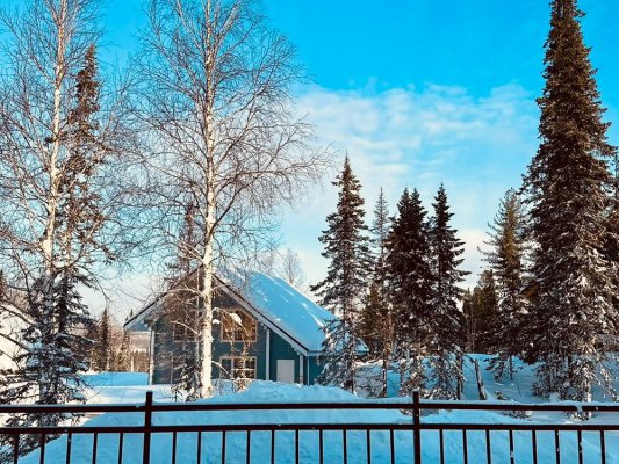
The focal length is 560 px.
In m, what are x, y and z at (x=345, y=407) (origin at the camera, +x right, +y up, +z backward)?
(0.40, -1.94, -6.22)

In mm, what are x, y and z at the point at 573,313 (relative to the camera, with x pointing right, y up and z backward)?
(9757, -3032, -20622)

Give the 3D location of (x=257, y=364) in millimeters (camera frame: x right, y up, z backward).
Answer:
(-2694, -6877, -29297)

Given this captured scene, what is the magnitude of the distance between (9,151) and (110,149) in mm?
2199

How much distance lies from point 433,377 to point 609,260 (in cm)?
961

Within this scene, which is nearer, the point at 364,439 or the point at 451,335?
the point at 364,439

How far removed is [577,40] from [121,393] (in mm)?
26614

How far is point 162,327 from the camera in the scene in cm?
3058

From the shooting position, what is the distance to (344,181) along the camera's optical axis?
29474 millimetres

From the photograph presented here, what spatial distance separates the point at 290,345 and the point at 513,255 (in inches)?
707

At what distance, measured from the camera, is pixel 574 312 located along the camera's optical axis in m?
20.7

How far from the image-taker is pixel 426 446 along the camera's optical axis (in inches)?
346

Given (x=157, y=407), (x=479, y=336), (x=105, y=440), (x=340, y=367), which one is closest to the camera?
(x=157, y=407)

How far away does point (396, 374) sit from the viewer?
32.2 meters

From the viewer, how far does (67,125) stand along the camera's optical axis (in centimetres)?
1419

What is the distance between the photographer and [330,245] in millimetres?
29012

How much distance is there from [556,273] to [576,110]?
21.3 ft

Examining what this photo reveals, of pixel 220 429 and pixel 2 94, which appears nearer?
pixel 220 429

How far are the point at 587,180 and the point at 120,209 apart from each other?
17.0 m

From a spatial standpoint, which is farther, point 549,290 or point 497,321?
point 497,321

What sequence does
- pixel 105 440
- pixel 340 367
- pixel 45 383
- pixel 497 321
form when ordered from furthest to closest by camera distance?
pixel 497 321 → pixel 340 367 → pixel 45 383 → pixel 105 440

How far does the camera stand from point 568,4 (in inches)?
937

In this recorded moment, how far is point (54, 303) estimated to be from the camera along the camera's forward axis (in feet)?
47.1
